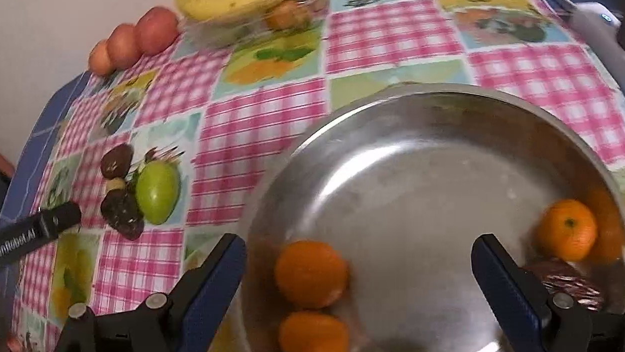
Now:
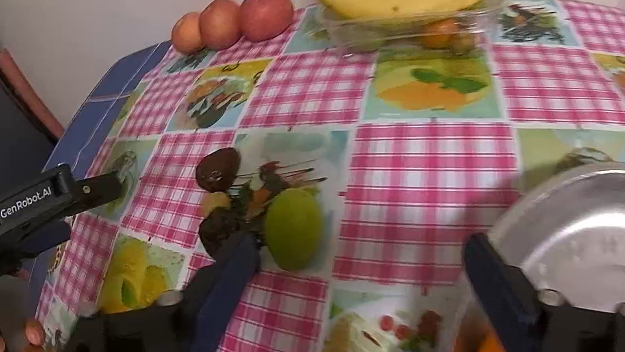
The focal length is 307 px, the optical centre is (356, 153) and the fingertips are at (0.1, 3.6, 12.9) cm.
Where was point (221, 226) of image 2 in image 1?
[112, 202]
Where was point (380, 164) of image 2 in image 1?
[220, 132]
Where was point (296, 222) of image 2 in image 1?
[152, 187]
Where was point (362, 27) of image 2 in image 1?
[210, 26]
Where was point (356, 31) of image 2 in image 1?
[208, 30]
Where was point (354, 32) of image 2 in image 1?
[206, 31]
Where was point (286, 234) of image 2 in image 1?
[147, 198]
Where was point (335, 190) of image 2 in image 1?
[189, 159]
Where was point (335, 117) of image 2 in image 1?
[194, 103]
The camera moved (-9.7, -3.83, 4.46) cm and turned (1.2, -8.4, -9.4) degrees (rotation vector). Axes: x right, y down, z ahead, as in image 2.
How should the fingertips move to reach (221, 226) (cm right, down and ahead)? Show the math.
In image 1: (112, 202)
Lens distortion: too large to triangulate
Estimated depth ≈ 19.4 cm
Right of the camera ≈ -9.3 cm
Down from the camera ≈ 5.0 cm
From the fingertips = (right, down, depth) - fingertips = (-9.3, 5.0, 19.4) - (0.1, 3.6, 12.9) = (-9.4, 1.4, 6.5) cm
Between the fingers? no
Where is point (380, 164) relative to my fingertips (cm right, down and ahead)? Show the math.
In image 1: (220, 132)
Lens distortion: too large to triangulate
Estimated depth ≈ 22.6 cm
Right of the camera = (x - centre x) * depth / focal length = (380 - 356) * 22.6 / 307 = 1.8 cm
Down from the camera = (y - centre y) * depth / focal length = (164 - 153) * 22.6 / 307 = 0.8 cm
From the fingertips = (right, down, depth) - fingertips = (1.8, 0.8, 22.6) - (0.1, 3.6, 12.9) = (1.7, -2.8, 9.7) cm
Between the fingers? no
